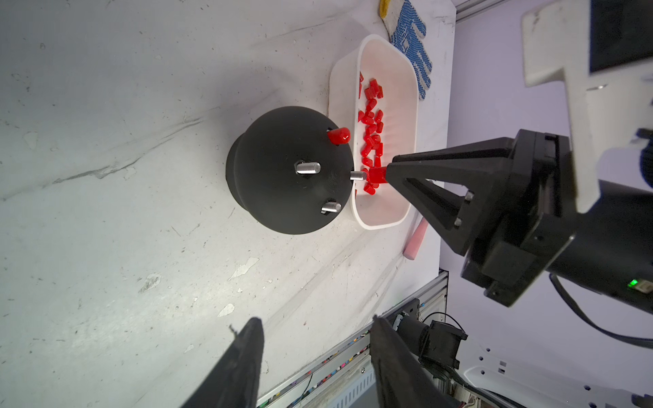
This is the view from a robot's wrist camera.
Q: Camera distance of point [452, 109]?
[A] 1.221 m
[B] 0.694 m
A: [B] 0.694 m
Q: Depth check: is point [426, 126] in front of point [169, 167] from the camera's point of view?
[A] Yes
[B] No
A: [B] No
Q: Of point [340, 376] and point [254, 29], which sits deeper in the scene?
[A] point [254, 29]
[B] point [340, 376]
A: [B] point [340, 376]
Q: Point [212, 194] is how far from the camera?
[A] 0.110 m
[B] 1.138 m
[C] 0.240 m
[D] 0.523 m
A: [C] 0.240 m
Q: Is point [114, 321] less than 0.1 m from the camera?
[A] No
[B] Yes
A: [A] No
Q: How far is point [340, 376] from point [114, 321]?
[A] 0.363 m
[B] 0.210 m
A: [A] 0.363 m
